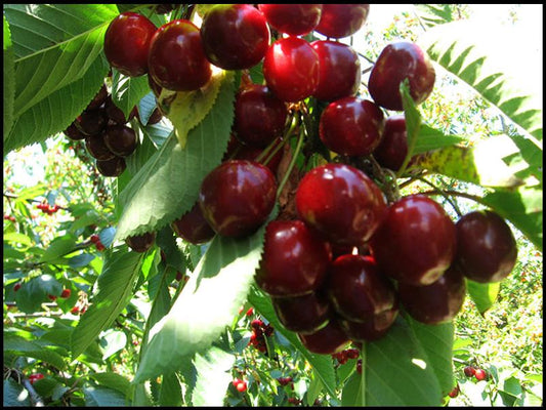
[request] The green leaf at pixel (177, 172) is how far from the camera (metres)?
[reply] Depth: 0.241 m.
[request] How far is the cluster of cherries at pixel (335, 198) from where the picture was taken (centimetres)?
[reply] Its depth is about 20.8 cm.
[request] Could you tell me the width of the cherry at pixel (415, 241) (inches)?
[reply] 1.0 in wide.
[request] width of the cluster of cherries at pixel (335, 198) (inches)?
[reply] The cluster of cherries at pixel (335, 198): about 4.0 in.
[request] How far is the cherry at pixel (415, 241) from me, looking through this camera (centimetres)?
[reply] Around 20.7 cm.
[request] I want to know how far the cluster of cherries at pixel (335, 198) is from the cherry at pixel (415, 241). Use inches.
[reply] Estimated: 1.0 in.
